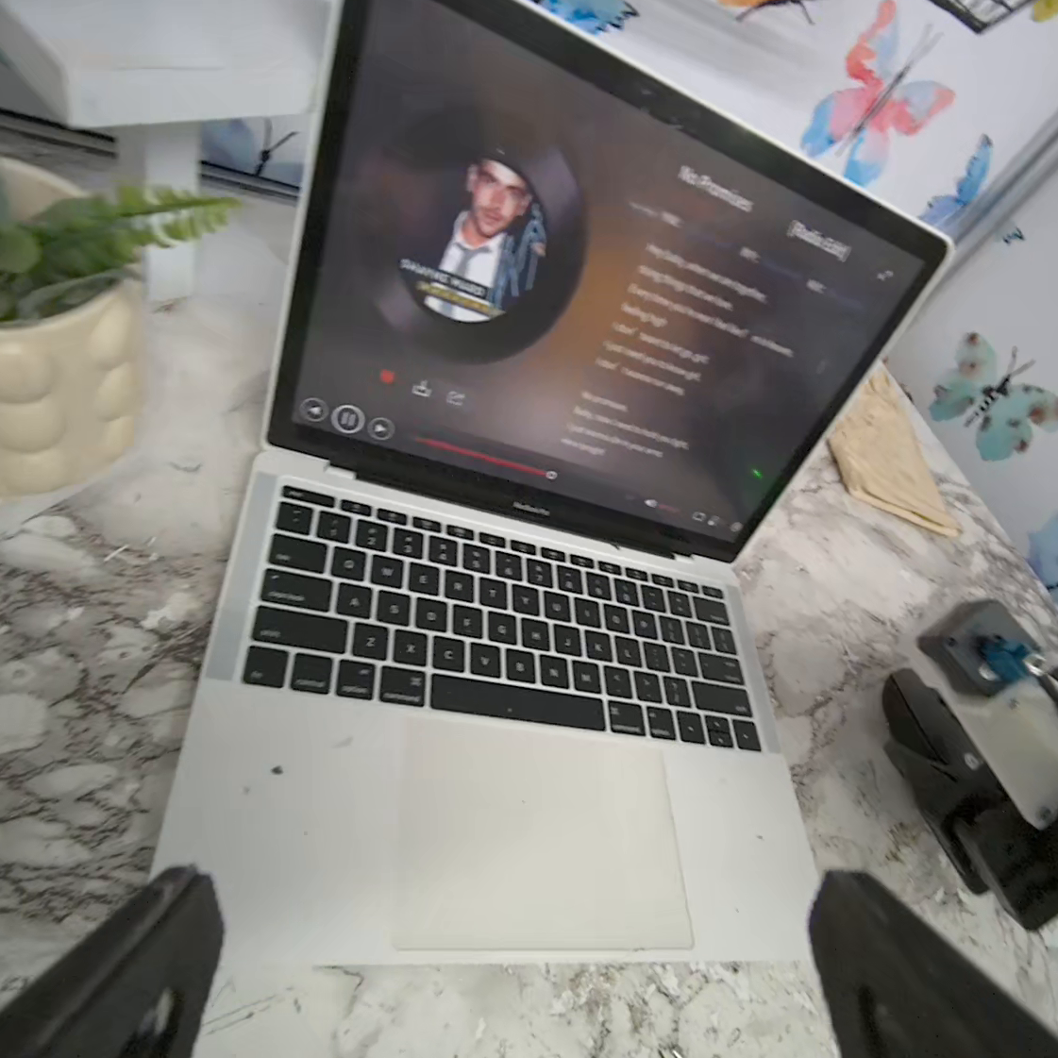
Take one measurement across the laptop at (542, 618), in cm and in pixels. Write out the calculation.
Real size ≈ 33.5 cm
Endpoints: (470, 961), (658, 78)
Apparent size = √((658 − 470)² + (961 − 78)²) = 903 px
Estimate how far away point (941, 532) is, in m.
0.592
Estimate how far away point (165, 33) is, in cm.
21.1
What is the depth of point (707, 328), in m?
0.316
